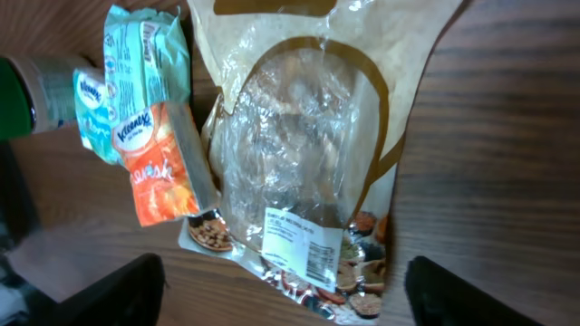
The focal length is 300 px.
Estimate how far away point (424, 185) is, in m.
0.149
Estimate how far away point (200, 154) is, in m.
0.192
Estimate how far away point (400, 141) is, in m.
0.146
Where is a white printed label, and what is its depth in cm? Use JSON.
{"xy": [301, 244], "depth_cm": 16.7}
